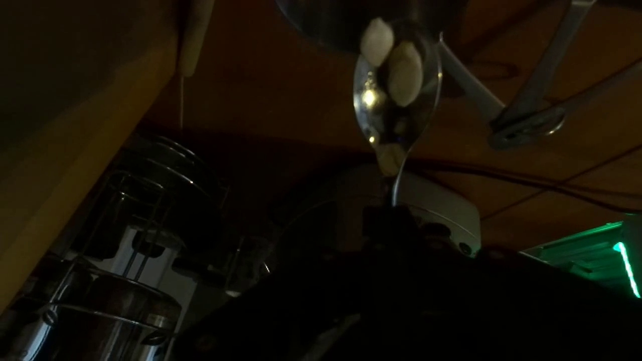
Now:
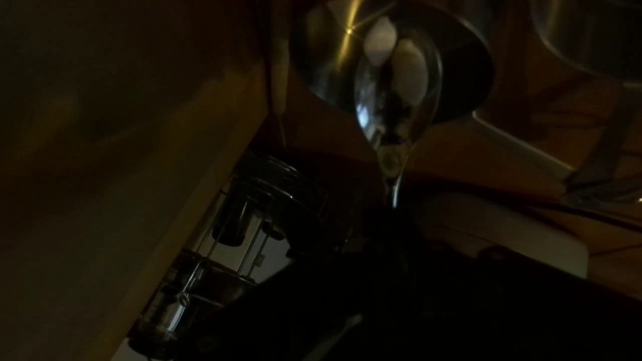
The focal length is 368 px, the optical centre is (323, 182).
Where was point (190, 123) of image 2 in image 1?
[101, 38]
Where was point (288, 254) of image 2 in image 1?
[175, 262]
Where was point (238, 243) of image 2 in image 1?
[112, 255]
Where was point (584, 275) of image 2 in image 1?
[479, 232]
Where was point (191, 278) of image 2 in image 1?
[62, 284]
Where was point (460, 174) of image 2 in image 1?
hidden
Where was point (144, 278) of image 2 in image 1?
[9, 263]
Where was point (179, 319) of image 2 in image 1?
[42, 342]
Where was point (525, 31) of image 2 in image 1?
out of view
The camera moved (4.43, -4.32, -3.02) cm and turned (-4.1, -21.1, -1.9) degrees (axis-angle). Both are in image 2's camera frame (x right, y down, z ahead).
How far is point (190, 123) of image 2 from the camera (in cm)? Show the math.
Same point in image 1: (101, 38)
Lens distortion: small
Without the rotation = (101, 38) rotated by (4.1, 21.1, 1.9) degrees = (259, 23)
Parallax in y = 23 - 123 = -100 px
Pixels from centre = 23 - 182 = -159 px
Depth = (focal length * move down - pixels from centre * move ahead) / parallax = (368 * (-4.32) - (-159) * (-3.02)) / (-100) = (-1589.76 - 480.18) / (-100) = -2069.94 / (-100) = 20.7 cm
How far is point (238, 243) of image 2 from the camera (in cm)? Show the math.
Same point in image 1: (112, 255)
Lens distortion: small
Without the rotation = (112, 255) rotated by (4.1, 21.1, 1.9) degrees = (266, 216)
Parallax in x = 266 - 238 = 28 px
Pixels from centre = 266 - 323 = -57 px
Depth = (focal length * move right - pixels from centre * move ahead) / parallax = (368 * 4.43 - (-57) * (-3.02)) / 28 = (1630.24 - 172.14) / 28 = 1458.1 / 28 = 52.1 cm
